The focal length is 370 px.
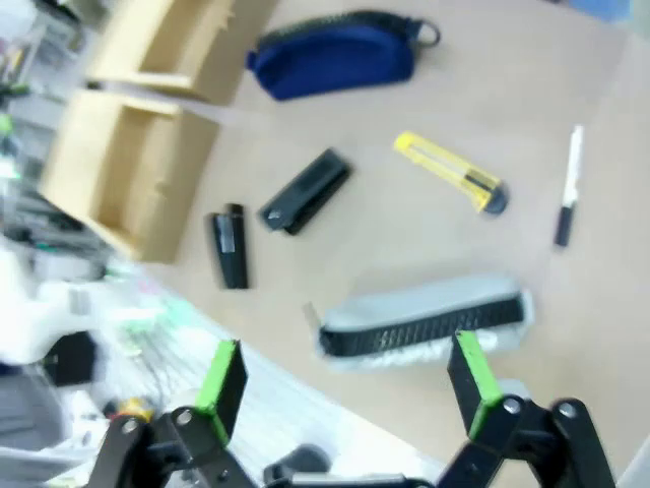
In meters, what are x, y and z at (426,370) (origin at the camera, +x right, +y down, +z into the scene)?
(0.116, 0.134, 0.397)

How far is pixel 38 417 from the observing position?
2.32m

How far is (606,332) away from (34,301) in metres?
0.90

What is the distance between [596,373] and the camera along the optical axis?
0.30m

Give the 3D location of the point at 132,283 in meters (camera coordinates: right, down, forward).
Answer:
(-0.467, 0.074, 0.818)

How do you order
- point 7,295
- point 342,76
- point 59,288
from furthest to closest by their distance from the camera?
point 59,288, point 7,295, point 342,76

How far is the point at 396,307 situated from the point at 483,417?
26.5 centimetres

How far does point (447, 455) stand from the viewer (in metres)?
0.37

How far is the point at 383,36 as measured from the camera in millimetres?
360

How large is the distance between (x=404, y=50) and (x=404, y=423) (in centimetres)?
43.7

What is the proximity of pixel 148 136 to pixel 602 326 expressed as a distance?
0.78 metres

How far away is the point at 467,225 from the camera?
38.6 cm

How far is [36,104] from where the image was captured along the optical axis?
1.78 meters

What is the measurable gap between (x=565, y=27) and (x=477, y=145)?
0.21m

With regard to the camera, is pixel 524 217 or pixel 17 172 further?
pixel 17 172

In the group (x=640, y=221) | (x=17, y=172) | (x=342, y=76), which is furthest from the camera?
(x=17, y=172)

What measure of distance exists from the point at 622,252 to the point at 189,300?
0.61 meters

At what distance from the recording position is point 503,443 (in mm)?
78

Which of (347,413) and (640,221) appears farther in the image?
(347,413)

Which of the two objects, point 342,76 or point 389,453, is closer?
point 342,76

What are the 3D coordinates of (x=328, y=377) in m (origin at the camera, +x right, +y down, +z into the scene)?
(0.005, 0.159, 0.454)

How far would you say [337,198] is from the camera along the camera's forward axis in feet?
1.51

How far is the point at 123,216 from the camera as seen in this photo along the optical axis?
0.66 meters
